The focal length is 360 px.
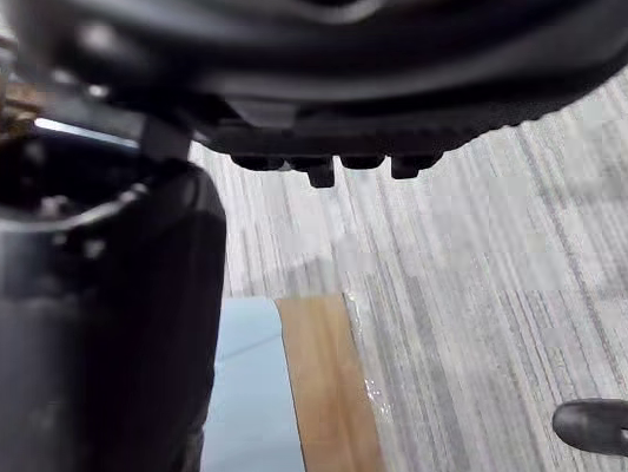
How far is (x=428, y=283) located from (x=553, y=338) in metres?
0.224

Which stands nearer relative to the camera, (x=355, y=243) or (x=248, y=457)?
(x=248, y=457)

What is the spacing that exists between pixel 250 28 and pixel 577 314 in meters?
0.679

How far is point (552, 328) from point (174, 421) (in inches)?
26.54

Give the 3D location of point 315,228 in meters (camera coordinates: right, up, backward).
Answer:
(0.005, 0.018, -0.962)

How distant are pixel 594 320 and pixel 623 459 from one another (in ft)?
0.673

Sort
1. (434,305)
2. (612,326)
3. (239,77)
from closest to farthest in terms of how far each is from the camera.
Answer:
(239,77) < (612,326) < (434,305)

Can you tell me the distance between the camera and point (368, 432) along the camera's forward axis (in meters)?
0.837

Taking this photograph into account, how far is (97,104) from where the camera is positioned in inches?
2.01

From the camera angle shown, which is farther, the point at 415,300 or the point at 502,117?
the point at 415,300

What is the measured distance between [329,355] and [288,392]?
0.146 meters

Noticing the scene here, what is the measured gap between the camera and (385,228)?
31.52 inches

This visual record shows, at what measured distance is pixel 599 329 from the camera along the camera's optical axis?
54.1 cm

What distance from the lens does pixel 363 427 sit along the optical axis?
832 millimetres

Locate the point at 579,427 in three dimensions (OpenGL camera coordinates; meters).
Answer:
(0.343, -0.248, -0.461)

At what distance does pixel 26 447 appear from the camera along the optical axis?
4.5cm

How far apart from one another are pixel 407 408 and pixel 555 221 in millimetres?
479

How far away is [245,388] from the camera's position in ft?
2.048

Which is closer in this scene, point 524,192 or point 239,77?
point 239,77

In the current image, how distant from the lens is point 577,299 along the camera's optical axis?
0.559 meters

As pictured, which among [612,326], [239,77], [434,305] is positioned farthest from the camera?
[434,305]

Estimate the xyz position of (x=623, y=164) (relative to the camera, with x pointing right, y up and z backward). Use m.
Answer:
(0.446, 0.102, -0.519)

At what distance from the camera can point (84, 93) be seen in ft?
0.168
